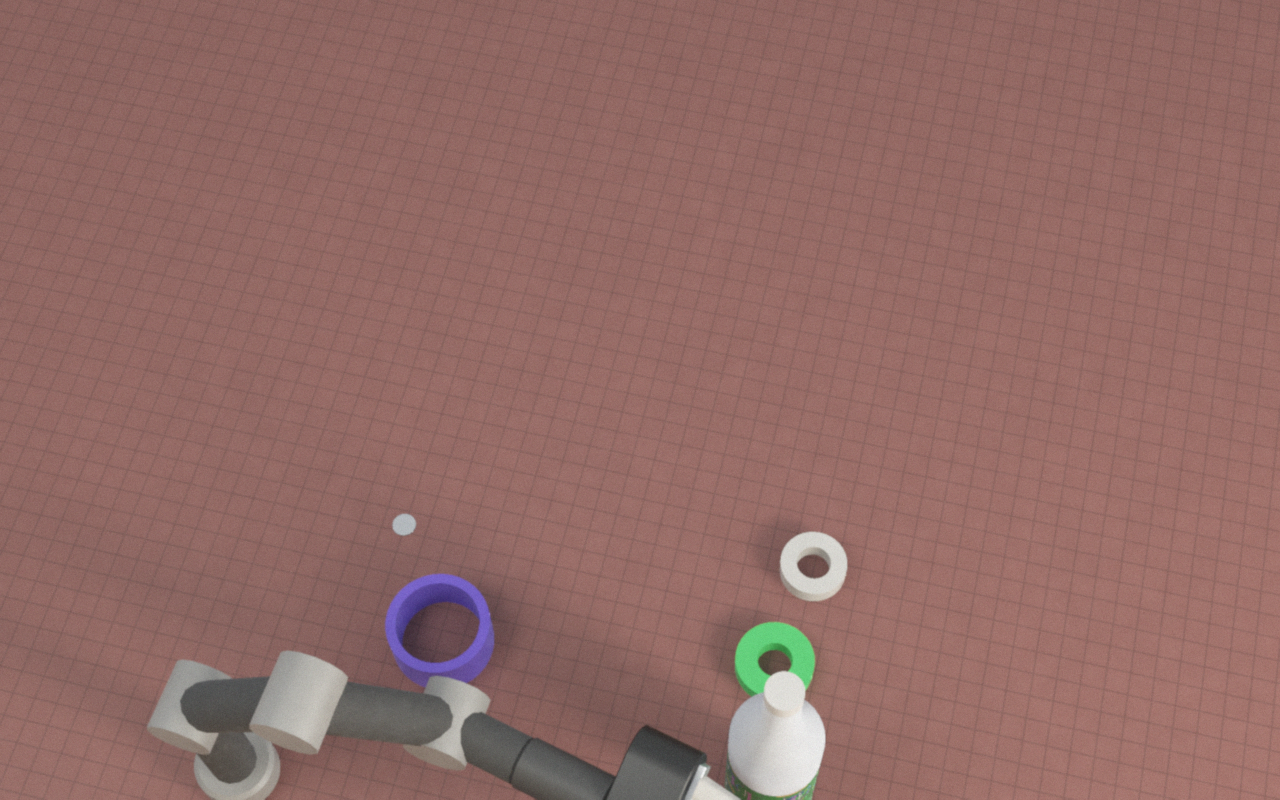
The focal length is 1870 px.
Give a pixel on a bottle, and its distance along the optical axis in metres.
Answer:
(775, 744), 1.434 metres

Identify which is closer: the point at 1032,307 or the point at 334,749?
the point at 334,749

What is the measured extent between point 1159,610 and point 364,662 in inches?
28.81

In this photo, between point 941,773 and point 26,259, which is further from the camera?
point 26,259

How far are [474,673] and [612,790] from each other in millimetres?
288

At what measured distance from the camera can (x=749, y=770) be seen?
1.465m

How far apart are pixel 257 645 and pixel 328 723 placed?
1.236 feet

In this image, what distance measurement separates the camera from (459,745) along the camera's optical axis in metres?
1.480

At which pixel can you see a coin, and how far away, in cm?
[404,524], 176.9 cm

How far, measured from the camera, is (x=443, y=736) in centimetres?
147.4

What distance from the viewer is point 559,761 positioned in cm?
146.4

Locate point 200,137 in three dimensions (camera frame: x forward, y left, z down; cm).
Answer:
(197.8, 46.5, -27.8)

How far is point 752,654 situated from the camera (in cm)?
168.8

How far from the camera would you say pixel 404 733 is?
144.1cm

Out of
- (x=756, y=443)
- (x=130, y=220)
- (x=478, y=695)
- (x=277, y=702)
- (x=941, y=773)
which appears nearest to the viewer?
(x=277, y=702)

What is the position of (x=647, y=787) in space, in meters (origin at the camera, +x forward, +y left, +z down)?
(1.435, -0.006, 0.298)

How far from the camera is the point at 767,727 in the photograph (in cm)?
142.1

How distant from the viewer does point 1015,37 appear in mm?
2020

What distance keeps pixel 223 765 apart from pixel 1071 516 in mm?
806
